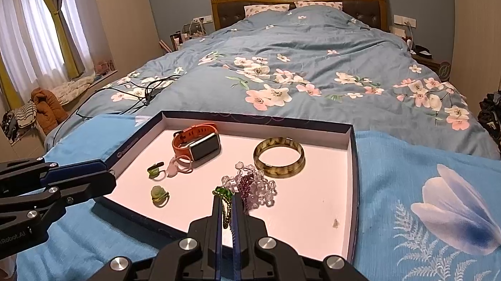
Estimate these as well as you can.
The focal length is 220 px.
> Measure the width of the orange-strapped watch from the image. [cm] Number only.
6
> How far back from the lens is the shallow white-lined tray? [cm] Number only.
19
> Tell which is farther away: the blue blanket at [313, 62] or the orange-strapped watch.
blue blanket
